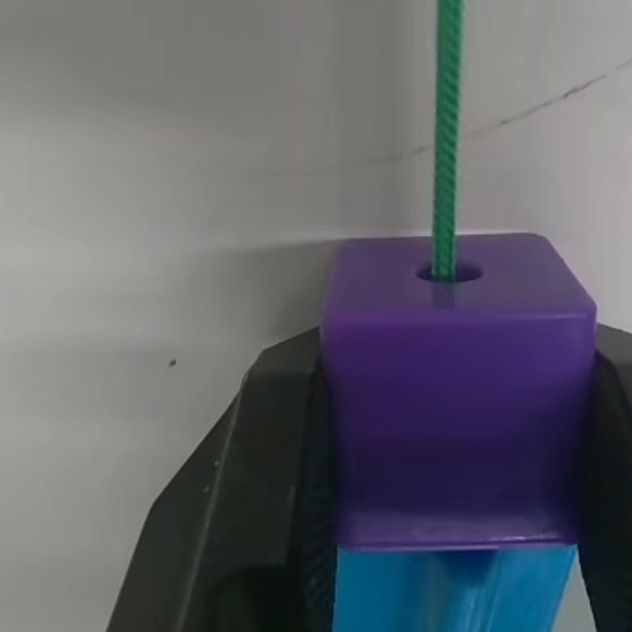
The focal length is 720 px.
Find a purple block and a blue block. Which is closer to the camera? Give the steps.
Purple block: pixel (457, 380), depth ≈ 7.5 cm
Blue block: pixel (436, 627), depth ≈ 9.8 cm
Depths: 7.5 < 9.8
Answer: purple block
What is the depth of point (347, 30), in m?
0.087
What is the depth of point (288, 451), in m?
0.066
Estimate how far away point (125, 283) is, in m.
0.101
